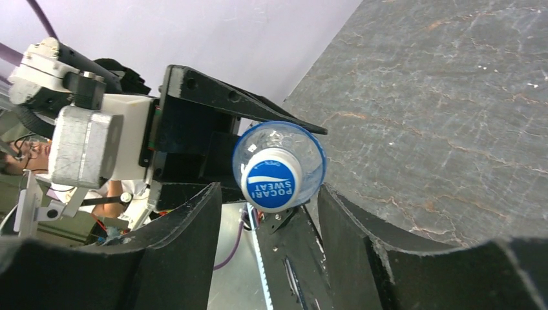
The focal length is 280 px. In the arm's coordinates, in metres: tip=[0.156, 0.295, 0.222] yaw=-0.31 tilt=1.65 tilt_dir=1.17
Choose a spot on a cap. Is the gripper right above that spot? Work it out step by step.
Cap: at (271, 181)
Spot straight below the gripper: (269, 187)
Offset right in the picture ≈ 0.009 m
Offset up in the picture ≈ -0.006 m (measured parallel to the ground, though from here the point appears above the landing spot)
Picture right, in the arm's axes = (cos(yaw), sin(yaw)) = (cos(-0.31), sin(-0.31)) = (0.952, -0.305)
Picture up, in the arm's axes = (-sin(yaw), cos(yaw)) = (0.305, 0.952)
Move = offset right × picture right + offset up × picture up = 0.009 × (0.952, -0.305) + (-0.006) × (0.305, 0.952) = (0.007, -0.008) m
New position = tip + move = (0.156, 0.295) + (0.007, -0.008) = (0.163, 0.287) m
Length of the move = √(0.007² + (-0.008)²) = 0.011 m
Lined up (within 0.02 m)? 0.011 < 0.02, so yes
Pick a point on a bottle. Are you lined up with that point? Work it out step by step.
Bottle: at (278, 156)
Spot straight below the gripper: (269, 187)
Offset right in the picture ≈ 0.016 m
Offset up in the picture ≈ 0.005 m
Picture right, in the arm's axes = (cos(yaw), sin(yaw)) = (cos(-0.31), sin(-0.31)) = (0.952, -0.305)
Picture up, in the arm's axes = (-sin(yaw), cos(yaw)) = (0.305, 0.952)
Move = offset right × picture right + offset up × picture up = 0.016 × (0.952, -0.305) + 0.005 × (0.305, 0.952) = (0.017, 0.000) m
New position = tip + move = (0.156, 0.295) + (0.017, 0.000) = (0.173, 0.295) m
Length of the move = √(0.017² + 0.000²) = 0.017 m
Lined up (within 0.02 m)? 0.017 < 0.02, so yes
